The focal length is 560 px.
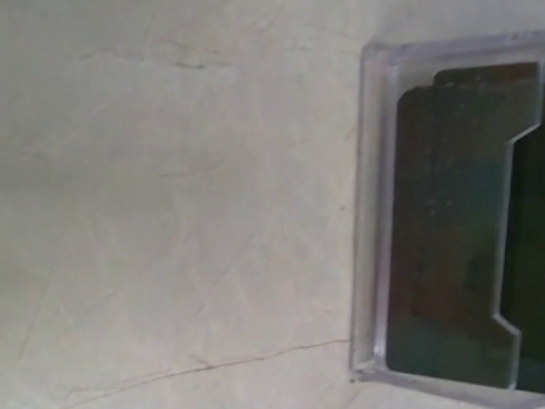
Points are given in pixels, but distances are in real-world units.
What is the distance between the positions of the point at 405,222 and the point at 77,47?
109mm

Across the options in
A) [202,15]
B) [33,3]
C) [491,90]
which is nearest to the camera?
[33,3]

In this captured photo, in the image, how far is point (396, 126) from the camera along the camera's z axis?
0.185m

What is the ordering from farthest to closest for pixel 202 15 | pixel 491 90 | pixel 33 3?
pixel 491 90, pixel 202 15, pixel 33 3

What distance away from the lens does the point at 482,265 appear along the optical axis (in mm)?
164

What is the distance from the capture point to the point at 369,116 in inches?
7.09

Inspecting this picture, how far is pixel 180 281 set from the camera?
14.5cm

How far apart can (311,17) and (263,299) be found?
0.265ft

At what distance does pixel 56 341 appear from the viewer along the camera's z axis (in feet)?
0.418

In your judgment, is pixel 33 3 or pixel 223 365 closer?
pixel 33 3

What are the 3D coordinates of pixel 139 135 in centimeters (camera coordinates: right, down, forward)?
(-3.2, -1.7, 13.7)

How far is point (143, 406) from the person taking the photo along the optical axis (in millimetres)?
141

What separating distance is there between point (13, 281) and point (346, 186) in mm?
100

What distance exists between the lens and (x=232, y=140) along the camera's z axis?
0.152 meters

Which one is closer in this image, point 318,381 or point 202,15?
point 202,15

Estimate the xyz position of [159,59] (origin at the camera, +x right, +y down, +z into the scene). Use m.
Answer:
(-0.028, -0.035, 0.139)

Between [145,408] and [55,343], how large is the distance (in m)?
0.031

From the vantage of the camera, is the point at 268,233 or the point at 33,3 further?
the point at 268,233

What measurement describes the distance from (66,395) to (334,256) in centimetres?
8.8

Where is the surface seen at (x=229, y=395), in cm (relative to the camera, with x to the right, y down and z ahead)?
(-1.2, 5.5, 15.7)

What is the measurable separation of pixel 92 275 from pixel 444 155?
109 mm

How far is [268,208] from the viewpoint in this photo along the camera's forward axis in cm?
16.0

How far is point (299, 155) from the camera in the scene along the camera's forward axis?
0.542ft
